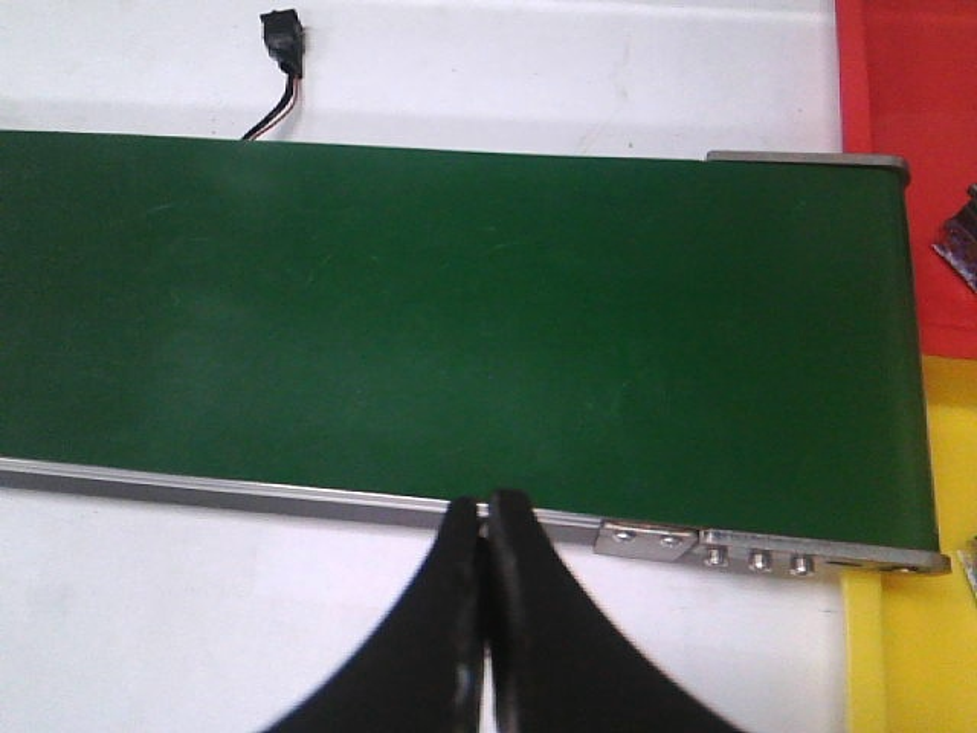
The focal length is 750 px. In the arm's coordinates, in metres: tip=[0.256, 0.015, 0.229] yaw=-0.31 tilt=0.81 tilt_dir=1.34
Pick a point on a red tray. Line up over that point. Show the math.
Red tray: pixel (907, 52)
Where the gripper would land: (544, 636)
Error right in the image ≈ 0.206 m
Error up in the image ≈ 0.292 m
Image right, in the arm's axes = (cos(yaw), sin(yaw)) = (cos(-0.31), sin(-0.31)) = (0.952, -0.305)
Image up, in the arm's axes = (-sin(yaw), cos(yaw)) = (0.305, 0.952)
Move = error right × image right + error up × image up = 0.206 × (0.952, -0.305) + 0.292 × (0.305, 0.952) = (0.285, 0.215) m
New position = tip + move = (0.256, 0.015) + (0.285, 0.215) = (0.541, 0.230) m
Distance to move = √(0.285² + 0.215²) = 0.357 m
Lined up to begin with (within 0.02 m)? 0.357 ≥ 0.02, so no
